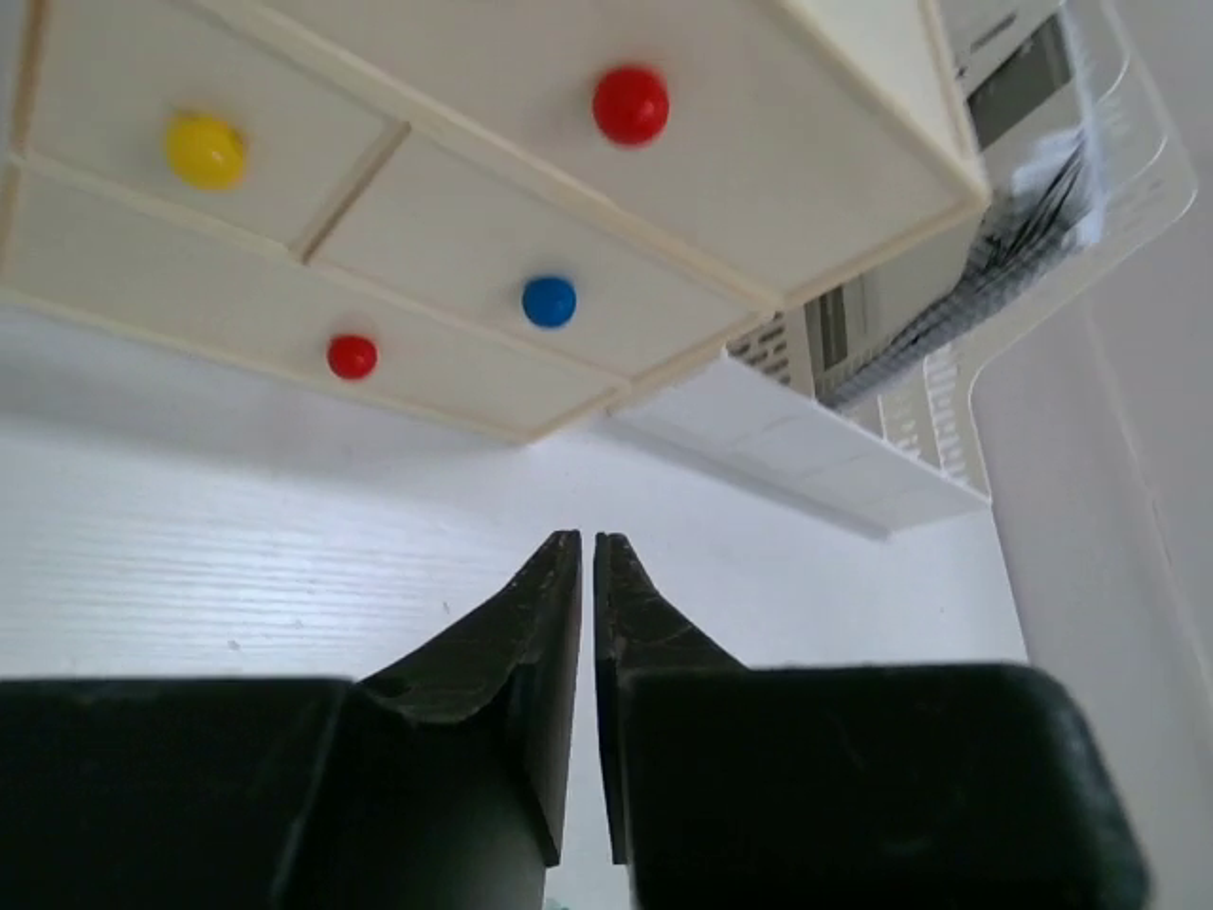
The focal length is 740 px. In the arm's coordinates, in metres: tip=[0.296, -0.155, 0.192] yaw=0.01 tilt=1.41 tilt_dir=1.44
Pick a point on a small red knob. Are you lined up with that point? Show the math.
Small red knob: at (630, 95)
Going straight down, the gripper lands at: (266, 677)
Error right in the image ≈ -0.006 m (as if seen from straight overhead; perspective puts the point's pixel right of the landing spot)
Error up in the image ≈ 0.107 m
Image right, in the arm's axes = (cos(yaw), sin(yaw)) = (cos(0.01), sin(0.01)) = (1.000, 0.010)
Image up, in the arm's axes = (-sin(yaw), cos(yaw)) = (-0.010, 1.000)
Move = error right × image right + error up × image up = -0.006 × (1.000, 0.010) + 0.107 × (-0.010, 1.000) = (-0.007, 0.107) m
Target = tip + move = (0.296, -0.155) + (-0.007, 0.107) = (0.289, -0.048) m
Length of the move = √((-0.007)² + 0.107²) = 0.107 m
Lined up (within 0.02 m)? 0.107 ≥ 0.02, so no
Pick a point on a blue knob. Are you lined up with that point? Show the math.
Blue knob: at (550, 294)
Going straight down, the gripper lands at: (266, 677)
Error right in the image ≈ 0.029 m
Error up in the image ≈ 0.115 m
Image right, in the arm's axes = (cos(yaw), sin(yaw)) = (cos(0.01), sin(0.01)) = (1.000, 0.010)
Image up, in the arm's axes = (-sin(yaw), cos(yaw)) = (-0.010, 1.000)
Move = error right × image right + error up × image up = 0.029 × (1.000, 0.010) + 0.115 × (-0.010, 1.000) = (0.028, 0.115) m
Target = tip + move = (0.296, -0.155) + (0.028, 0.115) = (0.324, -0.040) m
Length of the move = √(0.028² + 0.115²) = 0.118 m
Lined up (within 0.02 m)? 0.118 ≥ 0.02, so no
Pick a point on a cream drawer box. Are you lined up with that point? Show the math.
Cream drawer box: at (86, 256)
Going straight down, the gripper lands at: (266, 677)
Error right in the image ≈ -0.095 m
Error up in the image ≈ 0.111 m
Image right, in the arm's axes = (cos(yaw), sin(yaw)) = (cos(0.01), sin(0.01)) = (1.000, 0.010)
Image up, in the arm's axes = (-sin(yaw), cos(yaw)) = (-0.010, 1.000)
Move = error right × image right + error up × image up = -0.095 × (1.000, 0.010) + 0.111 × (-0.010, 1.000) = (-0.096, 0.110) m
Target = tip + move = (0.296, -0.155) + (-0.096, 0.110) = (0.200, -0.045) m
Length of the move = √((-0.096)² + 0.110²) = 0.146 m
Lined up (within 0.02 m)? 0.146 ≥ 0.02, so no
